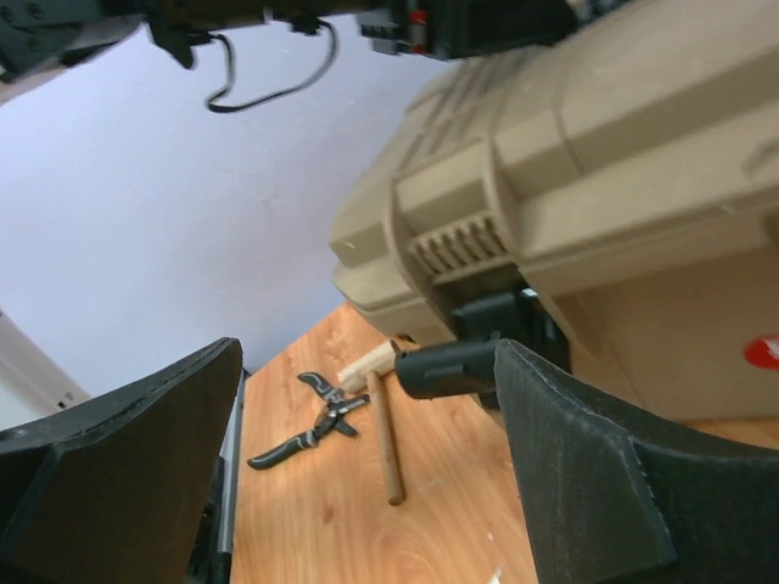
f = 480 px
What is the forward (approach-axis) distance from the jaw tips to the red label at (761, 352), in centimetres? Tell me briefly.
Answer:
The red label at (761, 352): 3.5 cm.
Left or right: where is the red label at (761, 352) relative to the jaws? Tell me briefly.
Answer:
Right!
